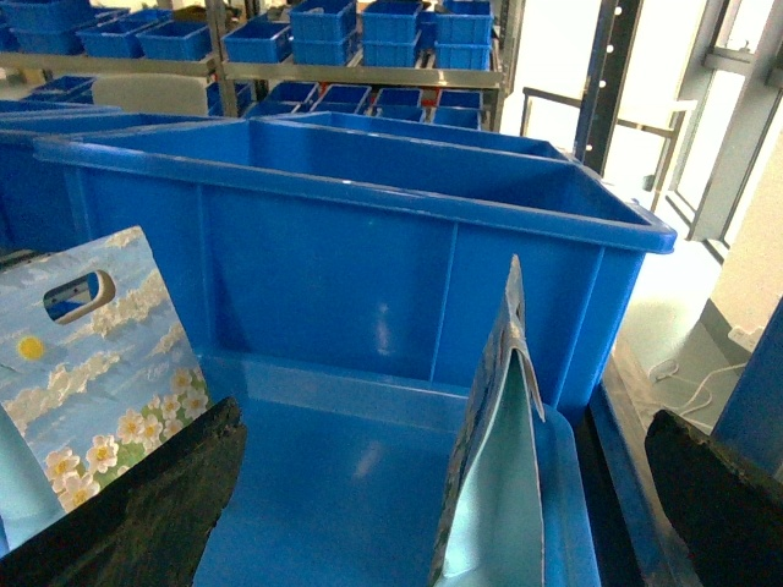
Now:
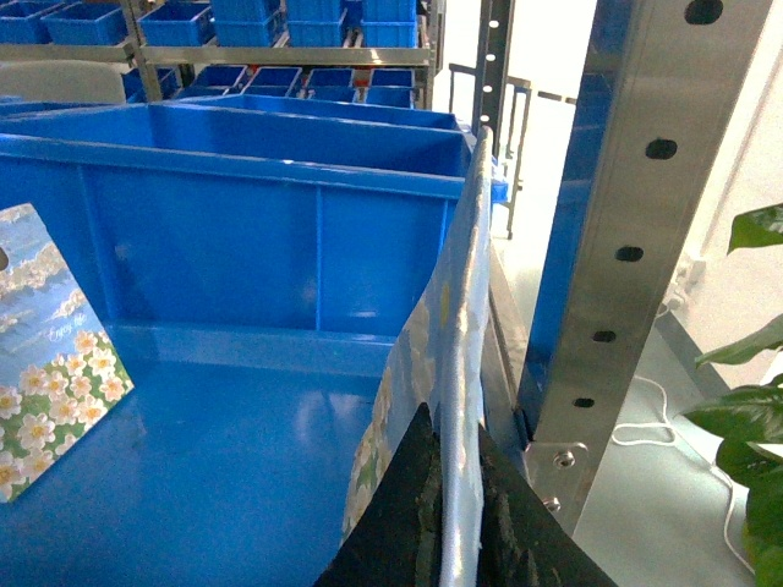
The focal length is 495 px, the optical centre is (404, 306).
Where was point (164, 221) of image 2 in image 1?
[272, 249]
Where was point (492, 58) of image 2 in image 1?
[603, 84]
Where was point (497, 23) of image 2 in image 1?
[612, 49]
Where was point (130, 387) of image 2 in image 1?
hidden
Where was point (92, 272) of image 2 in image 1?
[188, 297]
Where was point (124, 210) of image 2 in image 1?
[230, 234]
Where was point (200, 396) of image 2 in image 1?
[297, 449]
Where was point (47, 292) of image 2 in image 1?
[148, 326]
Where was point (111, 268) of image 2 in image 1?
[209, 295]
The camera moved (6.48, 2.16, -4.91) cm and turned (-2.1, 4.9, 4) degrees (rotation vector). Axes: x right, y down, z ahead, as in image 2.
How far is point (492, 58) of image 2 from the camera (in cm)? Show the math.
Same point in image 1: (603, 84)
Lens distortion: small
With the camera's turn undone = (603, 84) rotated by (2.1, -4.9, -4) degrees = (542, 57)
Disparity in x = 542 - 492 = 50 px
Pixels from centre = 542 - 404 = 138 px
Depth = (focal length * move right - pixels from centre * move ahead) / disparity = (495 * 6.48 - 138 * (-4.91)) / 50 = (3207.6 - (-677.58)) / 50 = 3885.18 / 50 = 77.7 cm
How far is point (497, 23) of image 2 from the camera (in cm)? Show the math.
Same point in image 1: (612, 49)
Lens distortion: small
With the camera's turn undone = (612, 49) rotated by (2.1, -4.9, -4) degrees = (549, 21)
Disparity in x = 549 - 497 = 52 px
Pixels from centre = 549 - 404 = 145 px
Depth = (focal length * move right - pixels from centre * move ahead) / disparity = (495 * 6.48 - 145 * (-4.91)) / 52 = (3207.6 - (-711.95)) / 52 = 3919.55 / 52 = 75.4 cm
